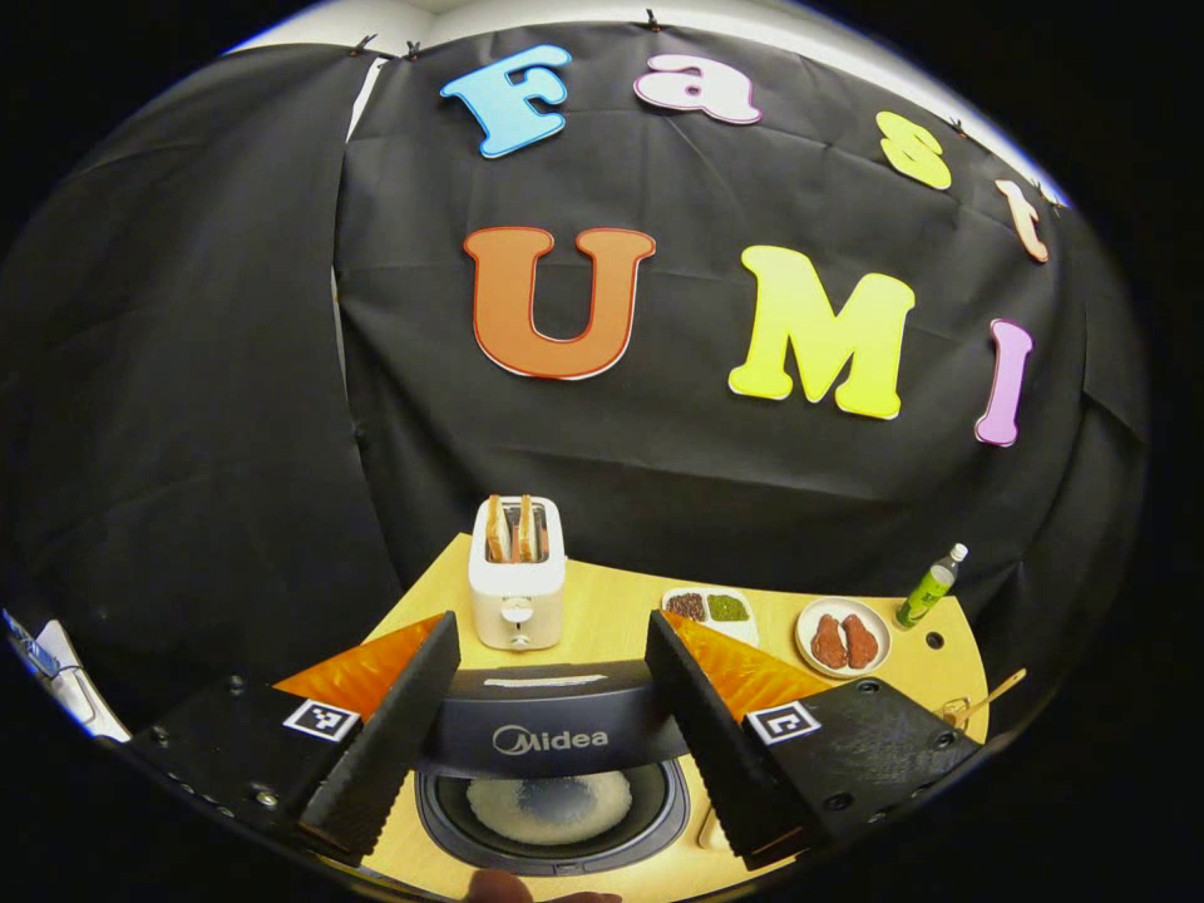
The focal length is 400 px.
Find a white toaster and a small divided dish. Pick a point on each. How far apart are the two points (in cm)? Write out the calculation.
White toaster: pixel (518, 573), depth ≈ 42.2 cm
Small divided dish: pixel (707, 607), depth ≈ 55.6 cm
Difference in the image plane ≈ 29.9 cm
Depth difference = 55.6 - 42.2 = 13.4 cm
Straight-line distance = √(difference in the image plane² + depth difference²) = √(29.9² + 13.4²) = 32.8 cm
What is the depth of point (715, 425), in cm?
62.9
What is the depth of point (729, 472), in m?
0.64
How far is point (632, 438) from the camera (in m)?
0.66
